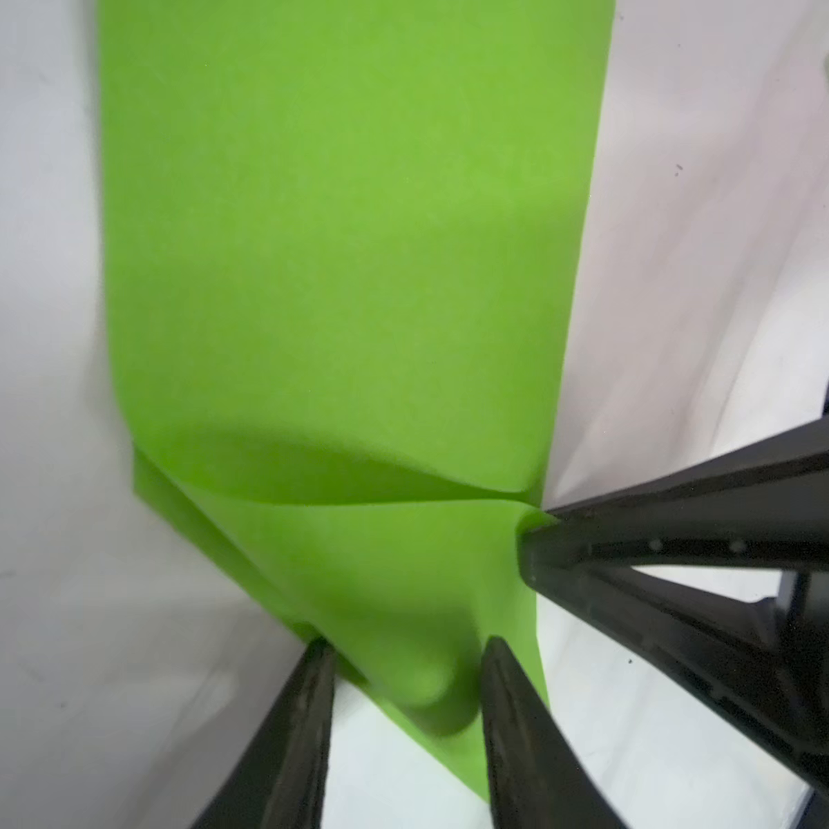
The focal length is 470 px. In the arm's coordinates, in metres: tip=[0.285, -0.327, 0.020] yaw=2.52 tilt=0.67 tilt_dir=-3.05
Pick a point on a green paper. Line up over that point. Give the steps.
Green paper: at (347, 157)
Where the gripper would land: (389, 658)
Gap right in the picture ~ -0.012 m
Gap up in the picture ~ 0.094 m
Picture right, in the arm's axes = (cos(yaw), sin(yaw)) = (cos(2.52), sin(2.52)) = (-0.813, 0.582)
Picture up, in the arm's axes = (-sin(yaw), cos(yaw)) = (-0.582, -0.813)
Move = gap right * picture right + gap up * picture up = -0.012 * (-0.813, 0.582) + 0.094 * (-0.582, -0.813) = (-0.045, -0.083) m
New position = tip + move = (0.285, -0.327) + (-0.045, -0.083) = (0.240, -0.410) m
Distance to move = sqrt((-0.045)**2 + (-0.083)**2) = 0.094 m
Lined up before moving (within 0.02 m)? 0.094 >= 0.02, so no
